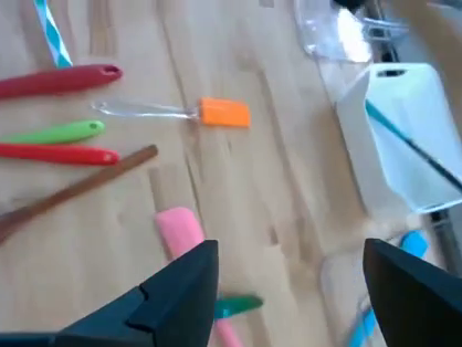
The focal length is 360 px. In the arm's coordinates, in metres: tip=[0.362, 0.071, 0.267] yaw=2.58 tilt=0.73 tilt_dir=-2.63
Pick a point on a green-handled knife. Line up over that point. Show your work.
Green-handled knife: at (74, 132)
Where the gripper would land: (165, 282)
Offset right in the picture ≈ -0.098 m
Offset up in the picture ≈ 0.139 m
Picture right, in the arm's axes = (cos(yaw), sin(yaw)) = (cos(2.58), sin(2.58)) = (-0.846, 0.533)
Picture up, in the arm's axes = (-sin(yaw), cos(yaw)) = (-0.533, -0.846)
Move = offset right * picture right + offset up * picture up = -0.098 * (-0.846, 0.533) + 0.139 * (-0.533, -0.846) = (0.009, -0.170) m
Target = tip + move = (0.362, 0.071) + (0.009, -0.170) = (0.371, -0.099) m
Distance to move = sqrt(0.009^2 + (-0.170)^2) = 0.170 m
Lined up already (within 0.02 m)? 0.170 >= 0.02, so no
